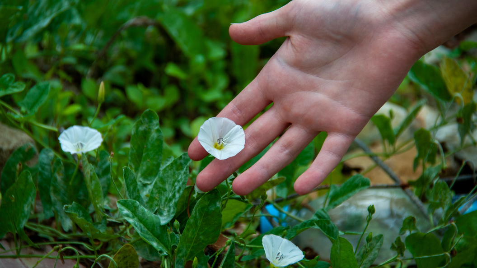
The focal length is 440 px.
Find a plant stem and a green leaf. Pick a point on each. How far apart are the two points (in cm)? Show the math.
Plant stem: at (361, 237), depth: about 27.9 cm
Green leaf: at (146, 150), depth: about 30.2 cm
Difference across the image: about 15.1 cm
Depth difference = 30.2 - 27.9 = 2.3 cm
Straight-line distance = sqrt(difference across the image^2 + depth difference^2) = sqrt(15.1^2 + 2.3^2) = 15.3 cm
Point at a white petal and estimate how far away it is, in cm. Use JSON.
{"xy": [222, 132], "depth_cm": 30.4}
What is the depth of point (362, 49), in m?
0.321
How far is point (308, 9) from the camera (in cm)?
32.3
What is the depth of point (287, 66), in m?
0.331
